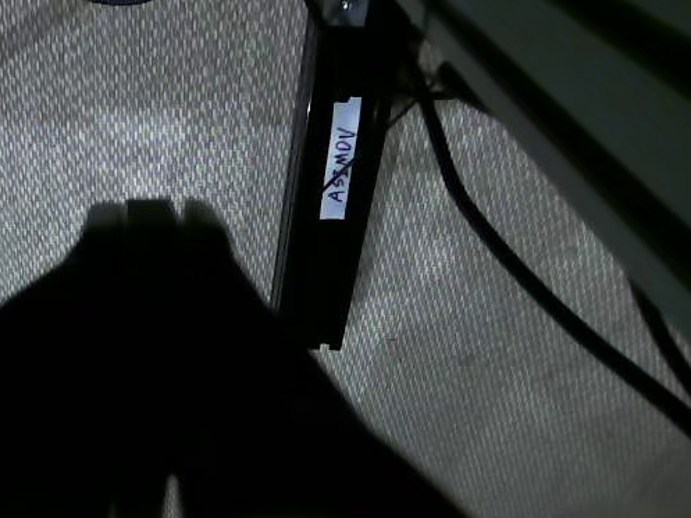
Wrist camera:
measured depth of the labelled black box = 71.5 cm
the spot at pixel (203, 64) distance from the spot at pixel (223, 3) = 5.5 cm
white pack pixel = not in the image
